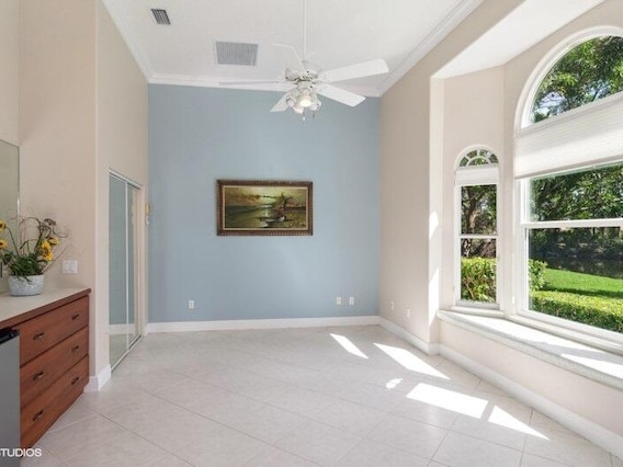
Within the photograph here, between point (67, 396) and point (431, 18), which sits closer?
point (67, 396)

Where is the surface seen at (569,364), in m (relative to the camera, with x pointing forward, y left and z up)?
(2.78, -1.81, -0.92)

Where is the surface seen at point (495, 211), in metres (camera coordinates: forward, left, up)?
(4.16, -1.93, 0.24)

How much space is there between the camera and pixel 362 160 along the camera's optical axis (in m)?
5.75

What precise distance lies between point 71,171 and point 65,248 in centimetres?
65

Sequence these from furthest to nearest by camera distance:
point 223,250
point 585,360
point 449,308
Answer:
point 223,250, point 449,308, point 585,360

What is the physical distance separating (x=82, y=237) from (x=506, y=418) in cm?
363

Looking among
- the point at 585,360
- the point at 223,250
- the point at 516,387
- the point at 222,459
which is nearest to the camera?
the point at 222,459

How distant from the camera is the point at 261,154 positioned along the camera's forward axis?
17.8 ft

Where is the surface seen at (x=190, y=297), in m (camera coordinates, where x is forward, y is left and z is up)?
(5.24, 1.66, -0.88)

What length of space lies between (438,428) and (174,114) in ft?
15.5

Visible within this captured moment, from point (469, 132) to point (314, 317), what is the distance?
316 centimetres

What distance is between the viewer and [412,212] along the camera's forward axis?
473 cm

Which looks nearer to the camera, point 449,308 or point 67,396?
point 67,396

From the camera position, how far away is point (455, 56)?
387 centimetres

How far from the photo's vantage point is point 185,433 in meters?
2.63

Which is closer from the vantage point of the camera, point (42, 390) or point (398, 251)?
point (42, 390)

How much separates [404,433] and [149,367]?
2.55m

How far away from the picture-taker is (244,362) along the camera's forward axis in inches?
160

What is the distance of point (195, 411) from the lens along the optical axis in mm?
2961

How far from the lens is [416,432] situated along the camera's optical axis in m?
2.70

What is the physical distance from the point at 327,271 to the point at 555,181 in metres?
3.05

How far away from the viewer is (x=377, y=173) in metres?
5.79
